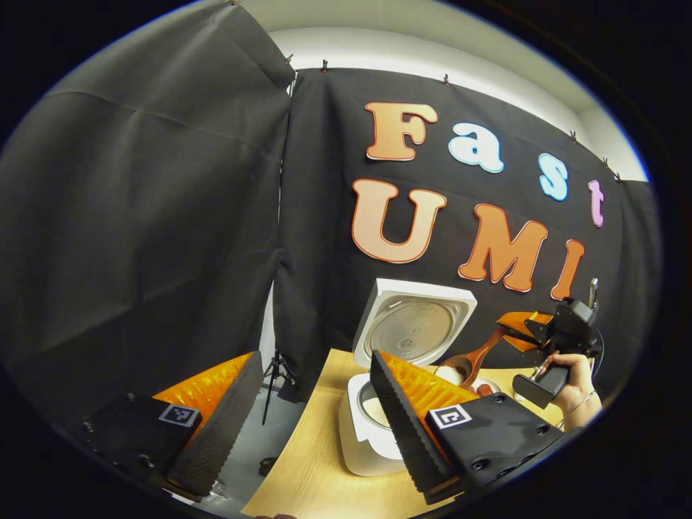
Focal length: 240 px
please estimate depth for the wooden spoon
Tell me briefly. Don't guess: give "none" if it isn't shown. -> The wooden spoon sits about 31.8 cm away.
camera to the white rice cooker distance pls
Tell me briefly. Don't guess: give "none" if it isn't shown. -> 44.6 cm or so.
